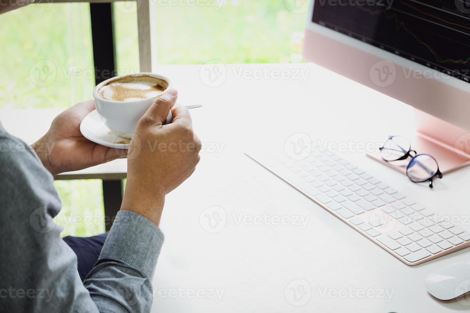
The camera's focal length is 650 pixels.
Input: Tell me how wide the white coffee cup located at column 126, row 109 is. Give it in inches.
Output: 4in
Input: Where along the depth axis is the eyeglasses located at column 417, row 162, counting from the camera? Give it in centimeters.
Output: 100cm
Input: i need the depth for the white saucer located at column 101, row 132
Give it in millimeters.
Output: 936mm
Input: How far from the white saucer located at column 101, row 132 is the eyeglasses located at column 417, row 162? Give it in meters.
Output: 0.48m
